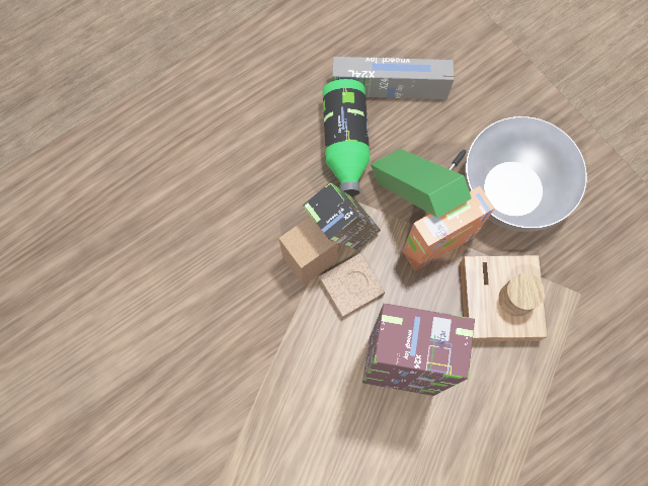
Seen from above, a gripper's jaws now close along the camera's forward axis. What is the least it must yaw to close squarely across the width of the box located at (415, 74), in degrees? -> about 2°
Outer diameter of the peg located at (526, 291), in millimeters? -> about 51 millimeters
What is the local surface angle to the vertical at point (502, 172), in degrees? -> about 90°
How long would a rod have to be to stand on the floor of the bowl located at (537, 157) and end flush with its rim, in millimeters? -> about 70 millimeters
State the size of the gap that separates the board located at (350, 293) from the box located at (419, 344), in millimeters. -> about 43 millimeters
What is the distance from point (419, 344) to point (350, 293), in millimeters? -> about 258 millimeters
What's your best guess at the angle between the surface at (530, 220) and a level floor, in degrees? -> about 40°
